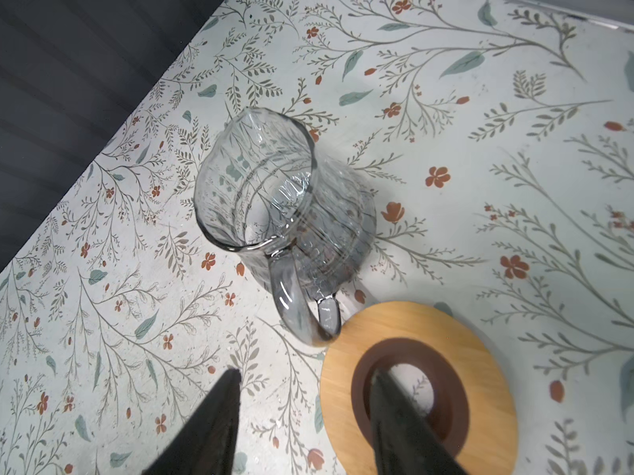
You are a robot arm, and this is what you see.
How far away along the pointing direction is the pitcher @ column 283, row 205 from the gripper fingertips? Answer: 168 mm
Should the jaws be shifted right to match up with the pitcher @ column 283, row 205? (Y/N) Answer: N
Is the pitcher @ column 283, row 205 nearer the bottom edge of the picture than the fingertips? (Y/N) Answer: N
